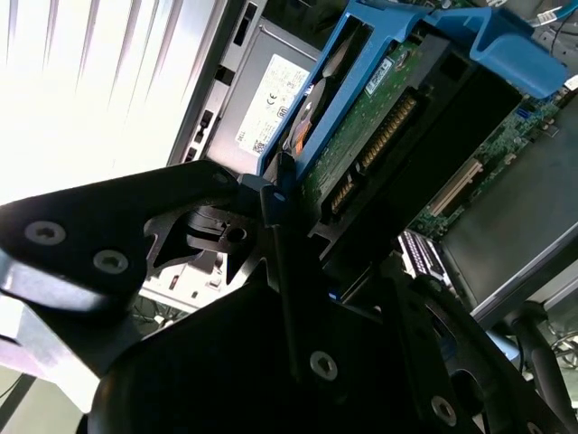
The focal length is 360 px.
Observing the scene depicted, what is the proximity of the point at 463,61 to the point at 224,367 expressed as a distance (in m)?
0.089

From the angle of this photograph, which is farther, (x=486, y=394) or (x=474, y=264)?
(x=474, y=264)

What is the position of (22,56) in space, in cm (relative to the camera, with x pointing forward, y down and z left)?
(40.9, -18.4, 30.8)

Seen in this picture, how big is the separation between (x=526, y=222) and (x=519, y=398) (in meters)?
0.361

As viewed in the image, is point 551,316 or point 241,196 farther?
point 551,316

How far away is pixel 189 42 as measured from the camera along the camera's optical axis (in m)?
0.396

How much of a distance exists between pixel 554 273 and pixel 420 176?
1.040 feet

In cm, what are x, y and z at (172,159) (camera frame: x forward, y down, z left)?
(28.2, -4.4, 9.1)

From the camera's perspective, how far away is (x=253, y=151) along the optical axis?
0.958 ft

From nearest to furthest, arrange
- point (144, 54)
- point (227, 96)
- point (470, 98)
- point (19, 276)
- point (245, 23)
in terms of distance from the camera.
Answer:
1. point (19, 276)
2. point (470, 98)
3. point (245, 23)
4. point (227, 96)
5. point (144, 54)

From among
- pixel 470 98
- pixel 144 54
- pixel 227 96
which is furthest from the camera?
pixel 144 54

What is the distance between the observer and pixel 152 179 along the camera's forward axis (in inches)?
3.84

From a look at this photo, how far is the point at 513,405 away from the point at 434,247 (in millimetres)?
427

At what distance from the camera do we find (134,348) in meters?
0.063

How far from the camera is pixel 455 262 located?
0.457 meters

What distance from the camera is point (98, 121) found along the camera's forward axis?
449 millimetres

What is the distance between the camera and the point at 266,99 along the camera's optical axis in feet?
0.881

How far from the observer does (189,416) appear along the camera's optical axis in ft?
0.183

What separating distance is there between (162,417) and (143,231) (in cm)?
4.1

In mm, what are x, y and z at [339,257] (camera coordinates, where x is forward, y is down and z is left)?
(114, 13, -16)

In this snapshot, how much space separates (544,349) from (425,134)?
0.622 m

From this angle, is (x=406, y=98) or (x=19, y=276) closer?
(x=19, y=276)

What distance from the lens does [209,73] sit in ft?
0.818
